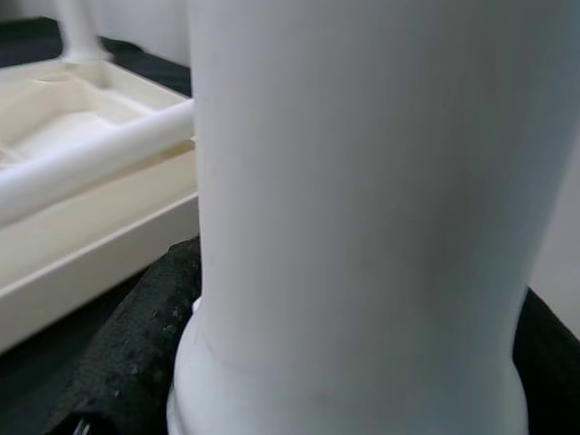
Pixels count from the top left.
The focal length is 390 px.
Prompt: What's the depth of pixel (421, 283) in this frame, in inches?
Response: about 2.4 inches

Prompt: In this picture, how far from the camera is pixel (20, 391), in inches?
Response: about 7.2 inches

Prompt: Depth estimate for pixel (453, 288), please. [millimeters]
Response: about 62 millimeters

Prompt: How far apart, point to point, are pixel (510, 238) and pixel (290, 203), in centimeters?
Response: about 3.5 centimeters

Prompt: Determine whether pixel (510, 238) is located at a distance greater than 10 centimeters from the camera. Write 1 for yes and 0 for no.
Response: 0

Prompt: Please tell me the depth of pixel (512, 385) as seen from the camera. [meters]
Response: about 0.067 meters

